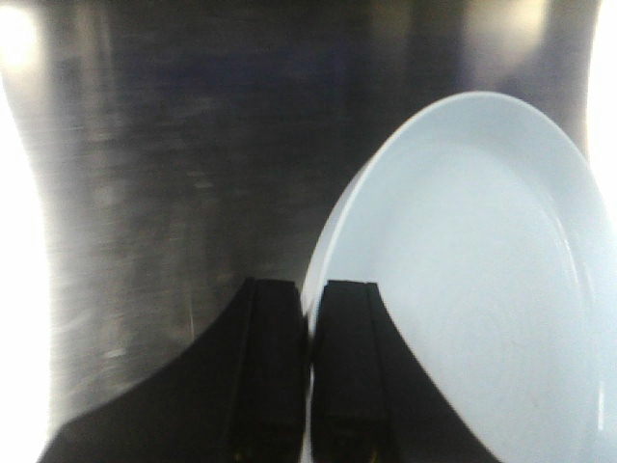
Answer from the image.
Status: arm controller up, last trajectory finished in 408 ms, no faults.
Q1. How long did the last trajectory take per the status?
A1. The last trajectory took 408 ms.

Q2. Which one is more in the foreground, the plate at x=482, y=271 or pixel x=104, y=172? Return JSON.
A2. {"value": "plate at x=482, y=271"}

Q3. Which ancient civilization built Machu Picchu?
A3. The Inca

Q4. What's the range from the camera to pixel x=584, y=370, in inches? Return JSON.
A4. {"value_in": 7.6}

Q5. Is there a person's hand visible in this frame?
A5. No, there's no hand in view.

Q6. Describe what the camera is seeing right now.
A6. A black two-fingered gripper is at the rim of a pale bluish-white, round plate-like dish, with a dark, shiny surface behind it.

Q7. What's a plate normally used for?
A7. Serving or holding food

